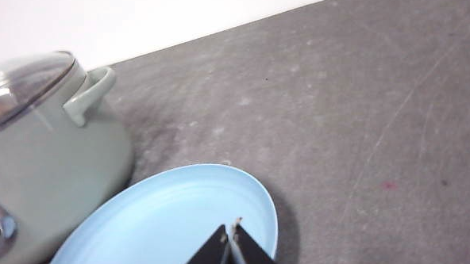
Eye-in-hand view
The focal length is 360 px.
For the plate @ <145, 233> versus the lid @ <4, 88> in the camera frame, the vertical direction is down.
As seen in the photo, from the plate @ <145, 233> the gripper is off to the right.
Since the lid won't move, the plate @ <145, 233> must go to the left in the image to meet it.
